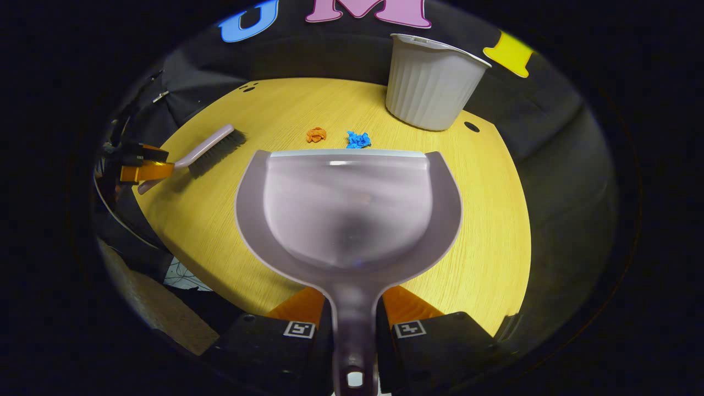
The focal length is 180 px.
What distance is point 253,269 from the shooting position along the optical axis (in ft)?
0.603

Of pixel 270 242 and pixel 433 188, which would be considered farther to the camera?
pixel 433 188

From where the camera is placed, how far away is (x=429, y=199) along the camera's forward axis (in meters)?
0.160

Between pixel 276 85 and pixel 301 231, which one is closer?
pixel 301 231

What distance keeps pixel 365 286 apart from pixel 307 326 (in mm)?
60

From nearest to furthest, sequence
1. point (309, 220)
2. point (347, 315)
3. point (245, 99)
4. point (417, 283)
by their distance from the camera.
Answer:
point (347, 315)
point (309, 220)
point (417, 283)
point (245, 99)

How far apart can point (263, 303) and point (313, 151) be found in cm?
21.3

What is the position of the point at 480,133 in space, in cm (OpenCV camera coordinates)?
(36.7, -22.6, 37.1)

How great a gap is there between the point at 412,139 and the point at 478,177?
0.162 meters

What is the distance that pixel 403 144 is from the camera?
0.308 metres

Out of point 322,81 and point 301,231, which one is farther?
point 322,81

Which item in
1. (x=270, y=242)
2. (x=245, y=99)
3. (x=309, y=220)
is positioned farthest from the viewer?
(x=245, y=99)

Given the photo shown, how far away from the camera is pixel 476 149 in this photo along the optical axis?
326 millimetres

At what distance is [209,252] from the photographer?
0.186 m

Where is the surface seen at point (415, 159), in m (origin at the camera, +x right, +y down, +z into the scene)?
(0.064, -0.050, 0.168)

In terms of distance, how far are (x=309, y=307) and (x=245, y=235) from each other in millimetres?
75

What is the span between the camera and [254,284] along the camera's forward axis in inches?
6.83

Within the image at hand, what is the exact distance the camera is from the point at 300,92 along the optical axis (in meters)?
0.418

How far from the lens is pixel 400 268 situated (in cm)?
13.0

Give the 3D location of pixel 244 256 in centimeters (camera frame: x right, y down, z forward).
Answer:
(-14.4, 8.1, 19.1)

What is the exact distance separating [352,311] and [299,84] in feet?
2.244

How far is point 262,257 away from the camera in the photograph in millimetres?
110

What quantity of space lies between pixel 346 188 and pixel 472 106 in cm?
59.3
